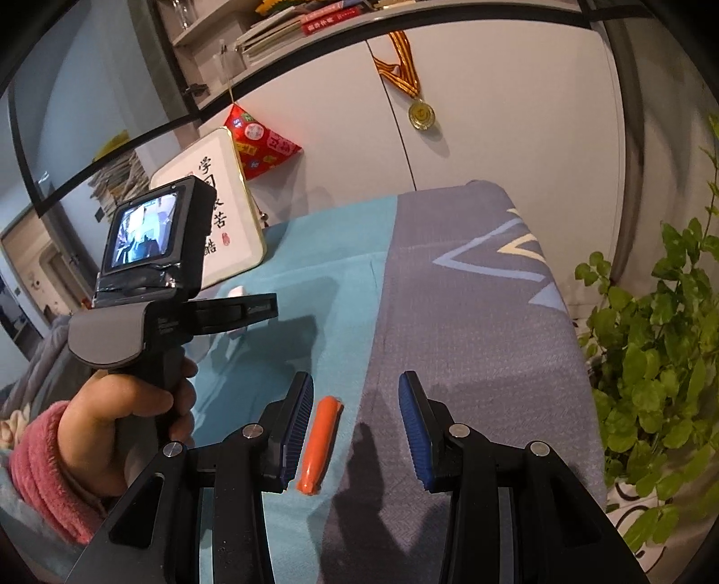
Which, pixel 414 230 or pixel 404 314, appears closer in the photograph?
pixel 404 314

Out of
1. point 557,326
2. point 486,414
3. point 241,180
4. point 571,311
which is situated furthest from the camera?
point 571,311

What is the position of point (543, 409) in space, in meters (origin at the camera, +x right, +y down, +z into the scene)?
(0.107, 0.059, 0.126)

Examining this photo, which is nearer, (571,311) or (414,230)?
(414,230)

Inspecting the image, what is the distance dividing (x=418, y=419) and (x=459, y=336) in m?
0.118

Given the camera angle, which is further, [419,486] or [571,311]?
[571,311]

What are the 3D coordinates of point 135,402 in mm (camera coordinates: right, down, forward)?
(-100, 43, 89)

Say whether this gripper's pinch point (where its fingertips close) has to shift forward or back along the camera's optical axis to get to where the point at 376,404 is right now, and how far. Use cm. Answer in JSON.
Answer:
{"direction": "forward", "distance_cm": 4.1}

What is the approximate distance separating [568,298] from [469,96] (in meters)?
0.600

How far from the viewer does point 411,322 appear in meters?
0.213

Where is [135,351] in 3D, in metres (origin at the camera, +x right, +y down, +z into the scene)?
(-0.091, 0.018, 0.086)

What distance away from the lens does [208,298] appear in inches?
14.65

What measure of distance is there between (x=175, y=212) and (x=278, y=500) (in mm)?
181

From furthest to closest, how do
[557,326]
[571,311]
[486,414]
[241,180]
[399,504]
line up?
1. [571,311]
2. [241,180]
3. [557,326]
4. [486,414]
5. [399,504]

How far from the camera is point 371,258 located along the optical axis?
29.9 centimetres

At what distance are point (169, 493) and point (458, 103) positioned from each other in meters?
0.631

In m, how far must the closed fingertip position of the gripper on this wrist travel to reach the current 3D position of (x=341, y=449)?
0.057

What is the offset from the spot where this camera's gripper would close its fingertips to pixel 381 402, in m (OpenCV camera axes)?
(0.015, 0.025, 0.041)

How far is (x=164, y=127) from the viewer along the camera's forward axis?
46.2cm

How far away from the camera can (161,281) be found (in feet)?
0.367

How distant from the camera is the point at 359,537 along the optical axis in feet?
0.353

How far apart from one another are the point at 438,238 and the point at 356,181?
15.65 inches

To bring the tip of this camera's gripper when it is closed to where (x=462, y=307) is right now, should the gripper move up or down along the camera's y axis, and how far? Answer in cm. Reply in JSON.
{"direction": "up", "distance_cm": 3.6}

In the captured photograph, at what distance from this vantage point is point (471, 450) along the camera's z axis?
64 mm

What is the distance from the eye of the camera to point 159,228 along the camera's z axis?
123mm

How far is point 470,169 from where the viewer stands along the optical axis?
50.6 cm

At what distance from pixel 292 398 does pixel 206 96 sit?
906 mm
